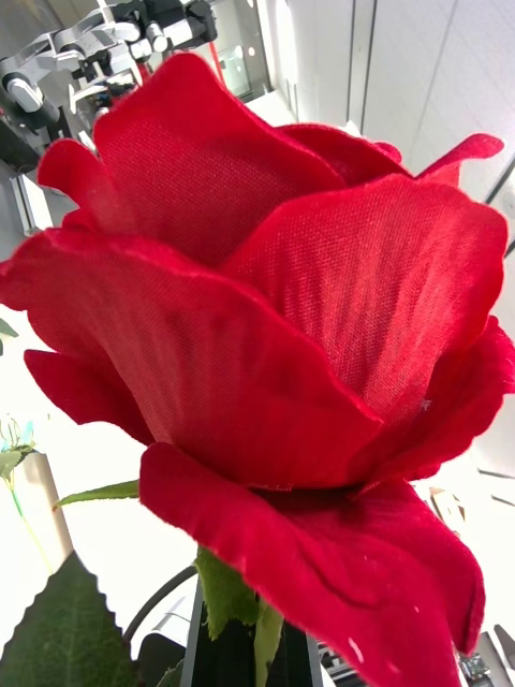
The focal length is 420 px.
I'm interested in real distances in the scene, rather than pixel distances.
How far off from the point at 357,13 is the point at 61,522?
4486 millimetres

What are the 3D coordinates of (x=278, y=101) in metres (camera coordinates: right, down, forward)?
(0.340, -3.571, 6.149)

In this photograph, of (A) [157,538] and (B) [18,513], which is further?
(A) [157,538]

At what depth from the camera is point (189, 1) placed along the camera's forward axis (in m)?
2.216

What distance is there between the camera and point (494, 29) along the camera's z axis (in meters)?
2.394

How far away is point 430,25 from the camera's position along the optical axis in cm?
285.2

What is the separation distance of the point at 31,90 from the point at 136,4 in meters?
0.741

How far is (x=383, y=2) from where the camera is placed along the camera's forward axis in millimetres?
3197

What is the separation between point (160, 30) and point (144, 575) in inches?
102.80

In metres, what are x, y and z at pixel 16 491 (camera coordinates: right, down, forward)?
(-0.279, 0.173, 0.488)

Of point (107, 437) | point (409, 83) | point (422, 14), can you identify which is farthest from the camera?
point (409, 83)

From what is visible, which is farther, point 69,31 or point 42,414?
point 69,31

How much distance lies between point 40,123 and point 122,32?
2.549 feet

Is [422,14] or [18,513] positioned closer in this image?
[18,513]

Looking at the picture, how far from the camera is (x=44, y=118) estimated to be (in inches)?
101.36

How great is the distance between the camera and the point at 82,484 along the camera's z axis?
1.971 feet

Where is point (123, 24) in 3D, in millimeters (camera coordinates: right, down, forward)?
(-697, -1699, 2208)

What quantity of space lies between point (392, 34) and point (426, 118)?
695 millimetres

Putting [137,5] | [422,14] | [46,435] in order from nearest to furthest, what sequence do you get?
1. [46,435]
2. [137,5]
3. [422,14]

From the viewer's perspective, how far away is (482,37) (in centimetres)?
249.5

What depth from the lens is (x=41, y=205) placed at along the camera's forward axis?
2.516m

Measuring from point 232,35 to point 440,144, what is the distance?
149.49 inches

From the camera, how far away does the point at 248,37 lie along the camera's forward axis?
5591mm
